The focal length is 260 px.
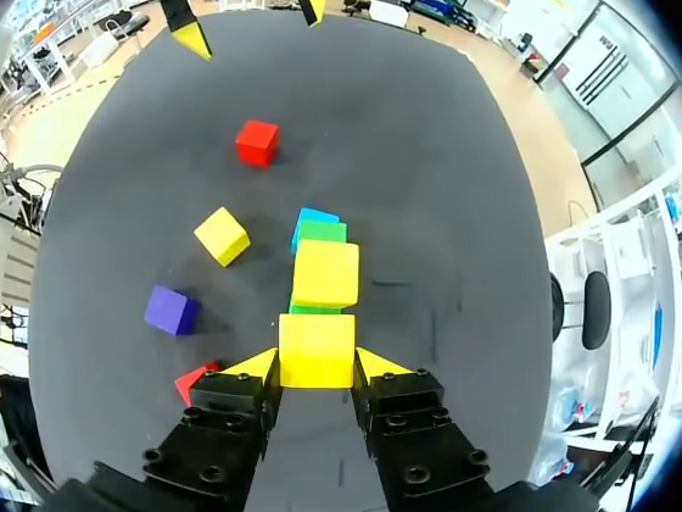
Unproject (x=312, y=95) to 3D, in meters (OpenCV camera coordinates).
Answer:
(-0.032, -0.194, 0.267)

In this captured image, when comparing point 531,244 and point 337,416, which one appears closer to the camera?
point 337,416

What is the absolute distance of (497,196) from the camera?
11.15 inches

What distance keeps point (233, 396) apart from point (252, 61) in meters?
0.389

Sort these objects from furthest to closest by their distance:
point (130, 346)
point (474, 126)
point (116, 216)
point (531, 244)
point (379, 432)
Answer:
point (474, 126) → point (531, 244) → point (116, 216) → point (130, 346) → point (379, 432)

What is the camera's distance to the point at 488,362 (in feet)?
0.724

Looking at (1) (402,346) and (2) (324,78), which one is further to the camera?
(2) (324,78)

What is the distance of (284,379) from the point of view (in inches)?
3.94

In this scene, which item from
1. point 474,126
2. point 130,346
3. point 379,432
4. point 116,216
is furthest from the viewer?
point 474,126

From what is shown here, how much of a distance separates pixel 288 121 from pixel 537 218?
1.183 feet

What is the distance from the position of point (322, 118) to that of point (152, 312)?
0.252 metres

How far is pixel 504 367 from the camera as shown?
22.3 cm

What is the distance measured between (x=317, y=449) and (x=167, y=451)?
0.170 metres

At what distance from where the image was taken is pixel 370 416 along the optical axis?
70mm

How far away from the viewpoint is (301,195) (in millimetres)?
227

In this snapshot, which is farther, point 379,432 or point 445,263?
point 445,263

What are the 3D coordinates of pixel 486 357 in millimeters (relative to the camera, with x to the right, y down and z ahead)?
(152, 104, 221)

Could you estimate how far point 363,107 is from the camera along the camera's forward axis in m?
0.276

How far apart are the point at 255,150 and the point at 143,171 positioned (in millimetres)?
131

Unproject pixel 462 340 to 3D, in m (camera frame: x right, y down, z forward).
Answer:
(0.118, 0.081, 0.221)

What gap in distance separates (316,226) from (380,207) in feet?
0.334

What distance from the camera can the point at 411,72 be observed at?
0.326 metres

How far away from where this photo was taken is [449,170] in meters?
0.275
